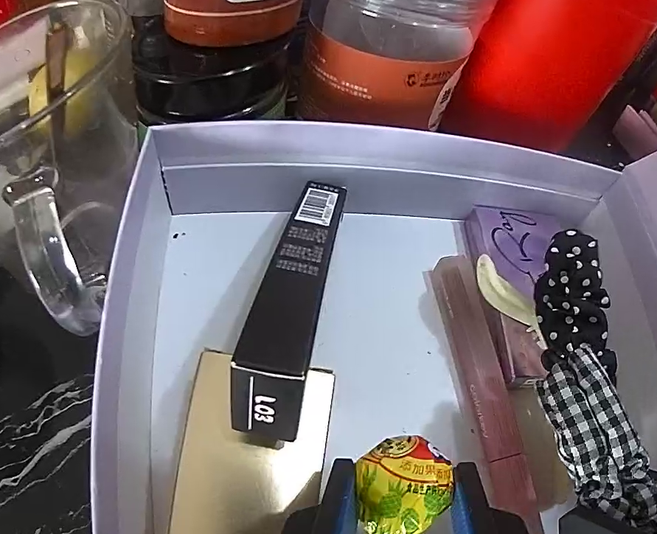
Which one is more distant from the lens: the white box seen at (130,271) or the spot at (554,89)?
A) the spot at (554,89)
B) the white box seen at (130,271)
A
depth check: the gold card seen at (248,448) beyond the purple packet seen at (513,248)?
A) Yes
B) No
B
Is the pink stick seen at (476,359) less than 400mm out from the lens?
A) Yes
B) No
A
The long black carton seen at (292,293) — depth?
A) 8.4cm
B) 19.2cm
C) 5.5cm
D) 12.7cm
D
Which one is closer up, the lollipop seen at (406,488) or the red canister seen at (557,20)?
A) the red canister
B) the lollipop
B
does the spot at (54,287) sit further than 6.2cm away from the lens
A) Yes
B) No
A
